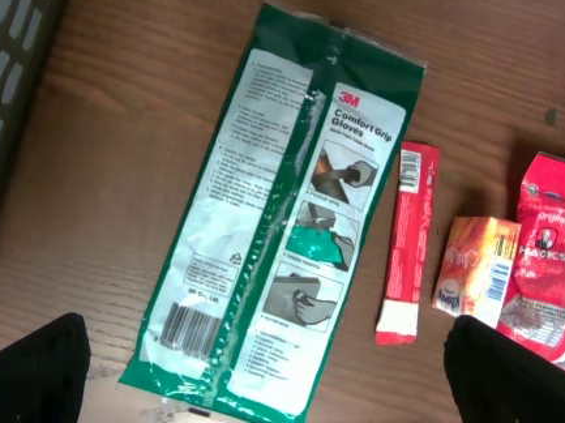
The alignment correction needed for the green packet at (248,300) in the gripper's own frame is 1.1 centimeters to the left and 13.5 centimeters down.
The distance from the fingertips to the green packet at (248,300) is 21.5 centimeters.
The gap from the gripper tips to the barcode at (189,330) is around 22.0 centimeters.
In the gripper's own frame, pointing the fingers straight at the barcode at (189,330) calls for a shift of 5.2 centimeters to the left and 14.9 centimeters down.
